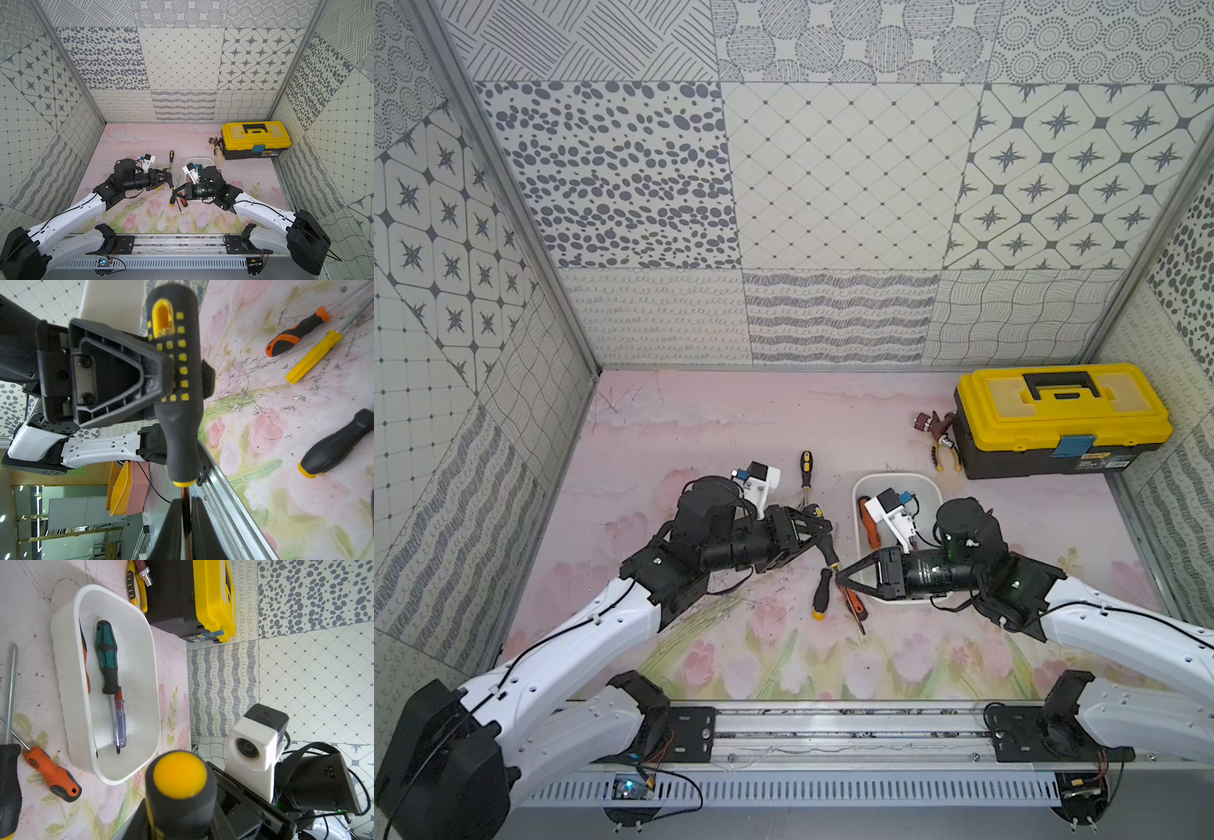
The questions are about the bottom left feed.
Question: fingertips to the held screwdriver at [180, 799] under 34 mm?
a) Yes b) No
Answer: b

